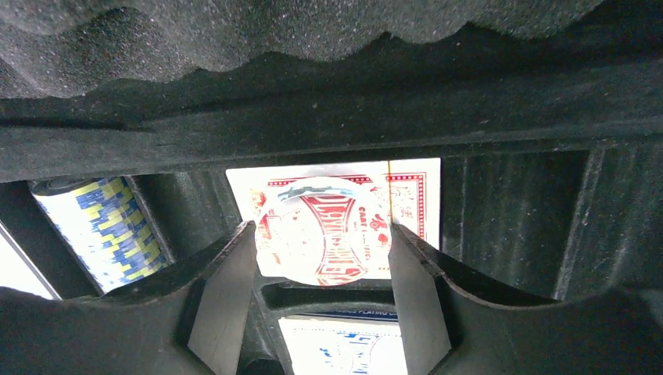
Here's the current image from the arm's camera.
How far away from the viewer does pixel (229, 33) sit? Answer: Roughly 7.9 cm.
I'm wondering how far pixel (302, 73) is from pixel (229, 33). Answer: Roughly 2.5 cm.
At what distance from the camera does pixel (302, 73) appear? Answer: Roughly 9.8 cm.
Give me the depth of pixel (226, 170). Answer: Roughly 15.0 cm.
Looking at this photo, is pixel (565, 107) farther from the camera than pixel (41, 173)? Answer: No.
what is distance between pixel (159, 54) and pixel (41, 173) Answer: Roughly 6.7 cm.
